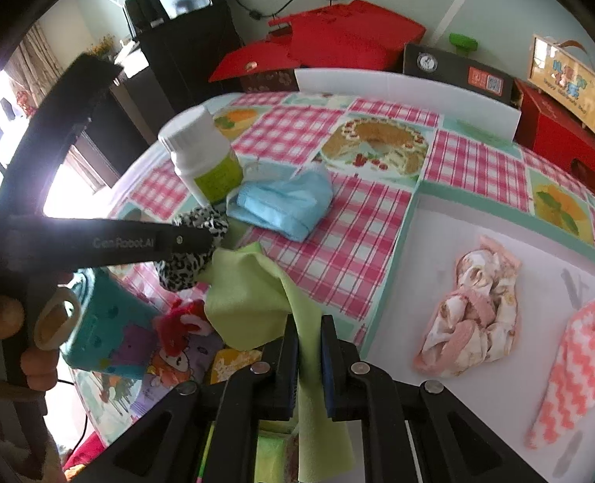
> Measure the straight-line distance from the green cloth at (x=255, y=295) to the spot at pixel (x=456, y=268).
A. 14 centimeters
B. 5 centimeters
C. 3 centimeters
D. 8 centimeters
A. 14 centimeters
> Measure the straight-line distance from the spot at pixel (x=387, y=261) to the pink patterned cloth at (x=474, y=315).
A. 4 centimeters
B. 25 centimeters
C. 14 centimeters
D. 8 centimeters
D. 8 centimeters
> Measure the straight-line distance from the spot at pixel (x=476, y=337) to the white tray at (x=415, y=256).
A. 8 centimeters
B. 4 centimeters
A. 8 centimeters
